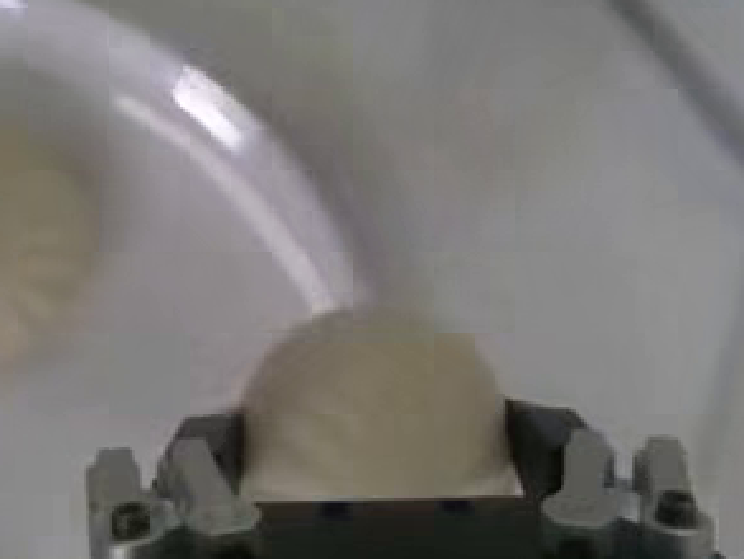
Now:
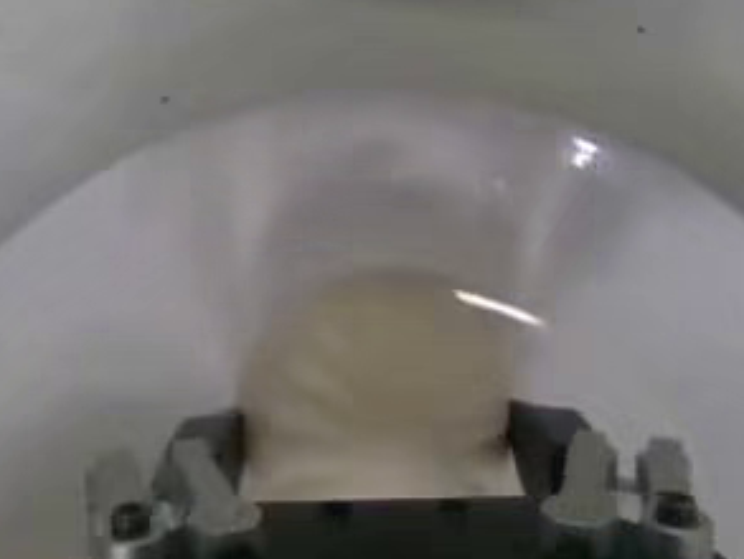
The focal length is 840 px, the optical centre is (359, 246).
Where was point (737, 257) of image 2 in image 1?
[302, 208]
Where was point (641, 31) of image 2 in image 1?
[299, 16]
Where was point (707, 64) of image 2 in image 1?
[342, 59]
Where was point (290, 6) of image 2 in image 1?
out of view
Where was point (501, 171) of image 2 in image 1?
[136, 84]
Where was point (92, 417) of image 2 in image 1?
out of view
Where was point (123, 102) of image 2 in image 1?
out of view
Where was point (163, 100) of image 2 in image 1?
out of view
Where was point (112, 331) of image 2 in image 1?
out of view
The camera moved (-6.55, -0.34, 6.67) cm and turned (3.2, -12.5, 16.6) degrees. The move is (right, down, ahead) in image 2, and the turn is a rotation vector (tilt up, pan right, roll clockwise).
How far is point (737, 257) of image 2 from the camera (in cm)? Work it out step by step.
Match in image 1: (302, 208)
Lens distortion: small
Without the rotation = (302, 208) rotated by (-3.2, 12.5, -16.6) degrees = (482, 246)
Parallax in x = 482 − 737 = -255 px
Pixels from centre = 482 − 359 = 123 px
Depth = (focal length × move right − pixels from centre × move ahead) ÷ parallax = (840 × (-6.55) − 123 × 6.67) ÷ (-255) = (-5502 − 820.41) ÷ (-255) = -6322.41 ÷ (-255) = 24.8 cm
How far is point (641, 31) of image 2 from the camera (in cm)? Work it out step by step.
Match in image 1: (299, 16)
Lens distortion: small
Without the rotation = (299, 16) rotated by (-3.2, 12.5, -16.6) degrees = (424, 65)
Parallax in x = 424 − 641 = -217 px
Pixels from centre = 424 − 359 = 65 px
Depth = (focal length × move right − pixels from centre × move ahead) ÷ parallax = (840 × (-6.55) − 65 × 6.67) ÷ (-217) = (-5502 − 433.55) ÷ (-217) = -5935.55 ÷ (-217) = 27.4 cm
